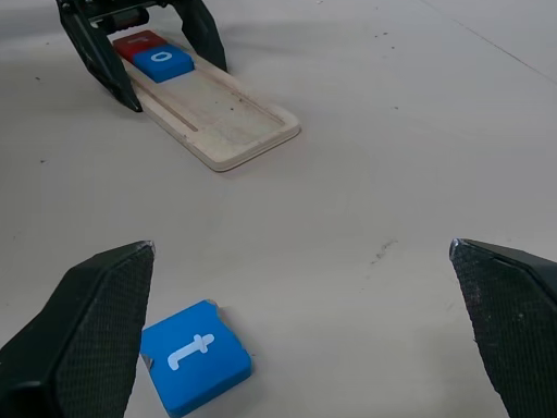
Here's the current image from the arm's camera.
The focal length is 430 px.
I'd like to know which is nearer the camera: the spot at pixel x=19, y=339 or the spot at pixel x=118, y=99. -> the spot at pixel x=19, y=339
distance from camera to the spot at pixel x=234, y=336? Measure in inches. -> around 5.5 in
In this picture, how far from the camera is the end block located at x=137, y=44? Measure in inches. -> around 11.5 in
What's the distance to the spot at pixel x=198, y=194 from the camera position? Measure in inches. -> around 8.0 in
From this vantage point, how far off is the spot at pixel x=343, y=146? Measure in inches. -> around 9.1 in
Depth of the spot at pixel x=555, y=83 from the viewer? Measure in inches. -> around 10.7 in
